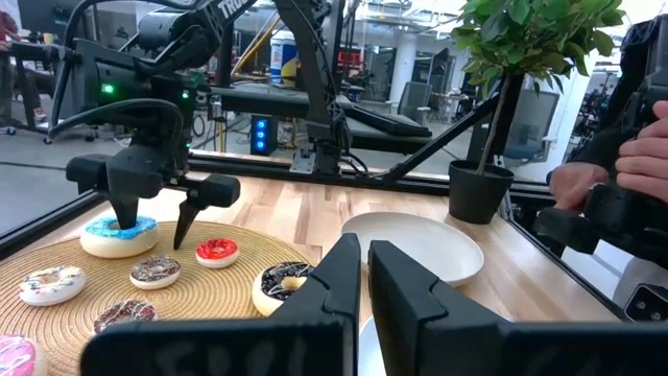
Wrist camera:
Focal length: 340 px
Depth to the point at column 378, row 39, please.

443.2 cm

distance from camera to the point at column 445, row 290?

6.8 cm

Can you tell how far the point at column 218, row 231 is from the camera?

53.0 cm

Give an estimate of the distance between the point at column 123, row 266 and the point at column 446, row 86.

462.5 cm

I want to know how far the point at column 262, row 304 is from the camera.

32.9 cm

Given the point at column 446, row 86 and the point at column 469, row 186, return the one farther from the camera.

the point at column 446, row 86

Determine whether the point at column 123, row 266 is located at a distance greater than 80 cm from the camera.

nope

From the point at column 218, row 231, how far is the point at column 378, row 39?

447.3 cm

